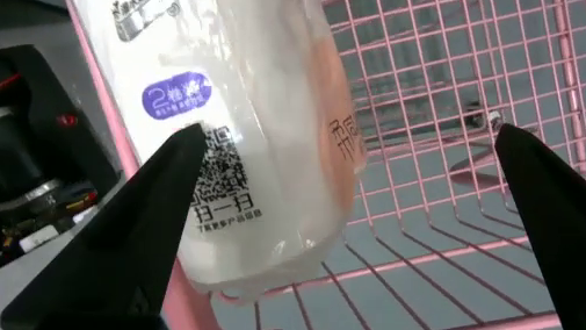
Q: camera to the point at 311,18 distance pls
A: By my estimate, the point at 311,18 is 18.7 centimetres from the camera.
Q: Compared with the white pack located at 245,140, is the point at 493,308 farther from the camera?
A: Yes
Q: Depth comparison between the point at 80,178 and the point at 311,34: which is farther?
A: Depth comparison of the point at 80,178 and the point at 311,34: the farther is the point at 80,178.
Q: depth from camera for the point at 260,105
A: Measured from the camera, the point at 260,105 is 13.4 centimetres away.
